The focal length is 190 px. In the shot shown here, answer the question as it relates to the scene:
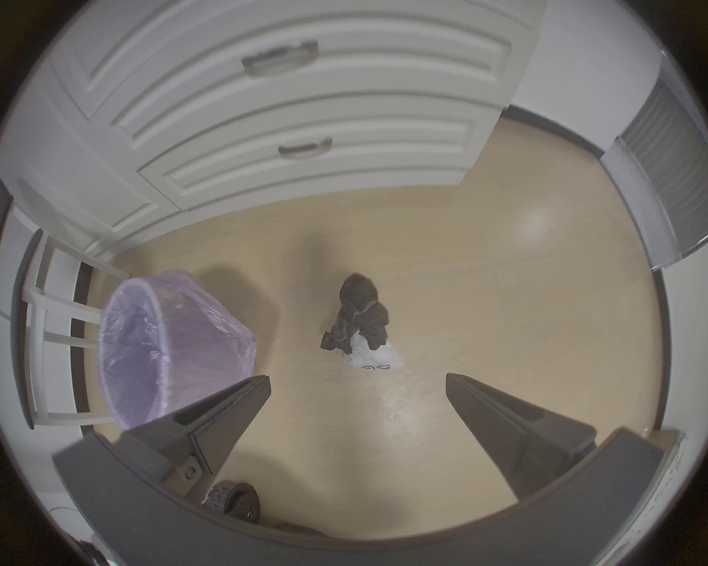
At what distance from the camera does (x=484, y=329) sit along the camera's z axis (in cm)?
36.5

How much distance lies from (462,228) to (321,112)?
16.10 inches

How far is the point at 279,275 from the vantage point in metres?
0.427

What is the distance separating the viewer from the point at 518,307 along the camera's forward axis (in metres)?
0.374

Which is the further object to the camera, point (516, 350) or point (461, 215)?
point (461, 215)

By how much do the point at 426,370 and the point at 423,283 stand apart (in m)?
0.184

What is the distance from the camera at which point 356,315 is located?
0.235 metres

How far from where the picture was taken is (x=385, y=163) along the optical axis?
39.0 cm

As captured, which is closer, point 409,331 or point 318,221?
point 409,331

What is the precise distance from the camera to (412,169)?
412 millimetres

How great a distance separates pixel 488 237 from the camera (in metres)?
0.430

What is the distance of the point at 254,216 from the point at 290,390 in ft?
1.475

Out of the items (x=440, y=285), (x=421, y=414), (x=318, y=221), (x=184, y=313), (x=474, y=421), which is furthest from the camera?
(x=318, y=221)

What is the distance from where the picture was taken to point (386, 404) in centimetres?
33.5

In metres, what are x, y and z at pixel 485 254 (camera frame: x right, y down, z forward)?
(0.329, -0.073, 0.416)

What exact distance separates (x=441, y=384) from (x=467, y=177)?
0.580 meters

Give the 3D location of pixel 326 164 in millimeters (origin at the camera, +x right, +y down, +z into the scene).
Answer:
(-62, -262, 380)

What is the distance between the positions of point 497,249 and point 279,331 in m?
0.567

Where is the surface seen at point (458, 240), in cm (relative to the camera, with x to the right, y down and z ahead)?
(25.8, -10.7, 43.0)

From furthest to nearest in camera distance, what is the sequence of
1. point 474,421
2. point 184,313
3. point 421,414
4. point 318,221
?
point 318,221
point 421,414
point 184,313
point 474,421

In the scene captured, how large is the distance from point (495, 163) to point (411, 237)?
49.0 centimetres

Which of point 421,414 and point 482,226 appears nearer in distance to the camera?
point 421,414

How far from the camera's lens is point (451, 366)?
0.349m
